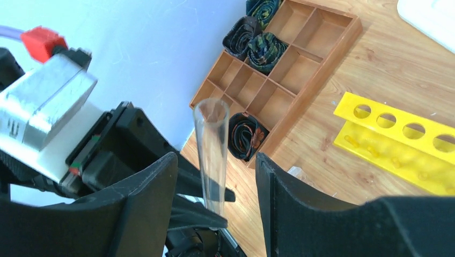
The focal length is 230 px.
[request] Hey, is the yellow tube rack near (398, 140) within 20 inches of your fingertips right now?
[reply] yes
